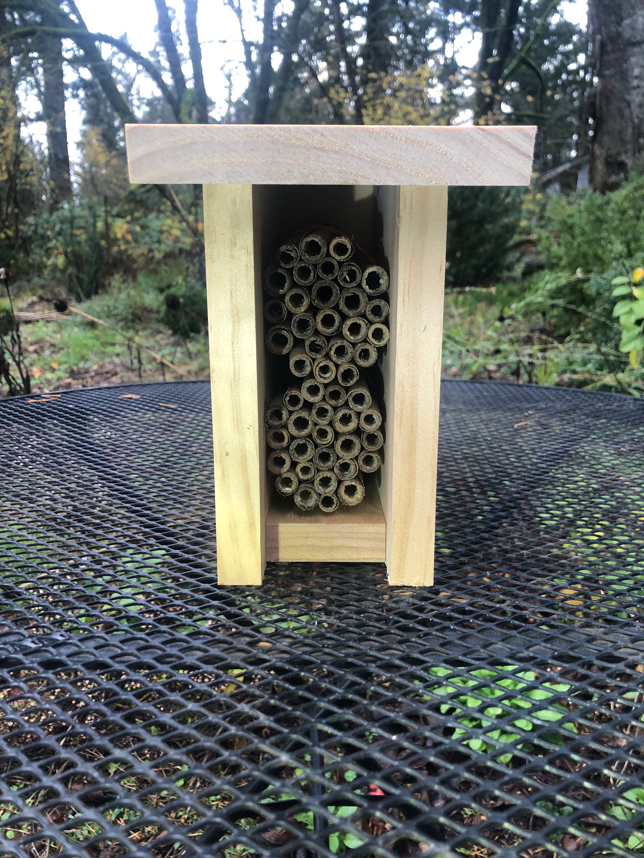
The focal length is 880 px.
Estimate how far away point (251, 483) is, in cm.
34.7
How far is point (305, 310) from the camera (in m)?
0.367
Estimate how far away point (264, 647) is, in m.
0.296
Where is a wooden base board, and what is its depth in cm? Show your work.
Pixel: (327, 532)
Edge pixels: (266, 534), (386, 529)
Size in pixels = sqrt((386 - 266)^2 + (534 - 529)^2) = 120 px
Physical size: about 5.0 cm
Depth = focal length * physical size / size in pixels = 880 * 5.0 / 120 = 36.7 cm
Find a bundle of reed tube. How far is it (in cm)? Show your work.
Pixel: (325, 369)
Edge pixels: (325, 227), (325, 510)
Size in pixels = 510 - 227 = 283 px
Physical size: about 11.9 cm
Depth = focal length * physical size / size in pixels = 880 * 11.9 / 283 = 37.0 cm
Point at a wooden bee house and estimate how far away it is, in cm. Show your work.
Pixel: (236, 259)
Edge pixels: (326, 561), (329, 129)
Size in pixels = sqrt((329 - 326)^2 + (561 - 129)^2) = 432 px
Physical size: about 16.7 cm
Depth = focal length * physical size / size in pixels = 880 * 16.7 / 432 = 34.0 cm
